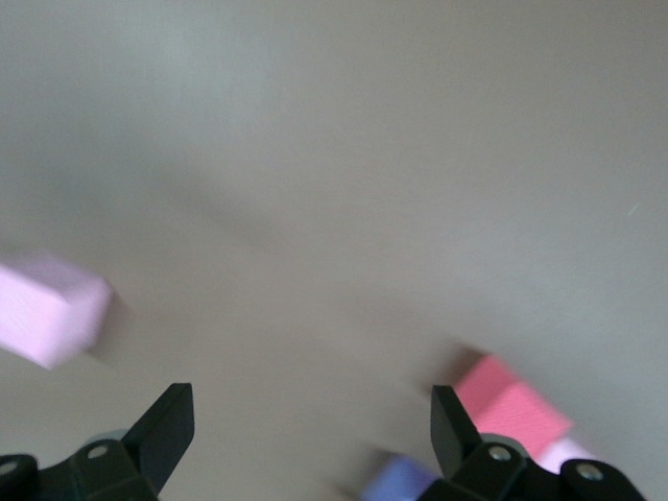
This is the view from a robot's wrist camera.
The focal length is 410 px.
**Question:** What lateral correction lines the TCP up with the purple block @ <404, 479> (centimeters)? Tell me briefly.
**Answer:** Close to 7.2 cm right.

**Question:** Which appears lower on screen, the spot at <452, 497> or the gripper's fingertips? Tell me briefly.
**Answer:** In the photo, the spot at <452, 497> appears lower than the gripper's fingertips.

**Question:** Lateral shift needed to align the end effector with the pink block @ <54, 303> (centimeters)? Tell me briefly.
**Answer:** 21.4 cm left, more or less.

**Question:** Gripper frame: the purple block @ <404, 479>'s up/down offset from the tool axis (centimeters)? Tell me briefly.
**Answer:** Move 16.1 cm down.

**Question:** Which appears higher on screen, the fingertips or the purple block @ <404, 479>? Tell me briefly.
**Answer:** The fingertips are higher in the photo.

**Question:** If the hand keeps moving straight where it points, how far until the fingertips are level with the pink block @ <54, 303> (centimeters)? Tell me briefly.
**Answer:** Approximately 15.5 cm.

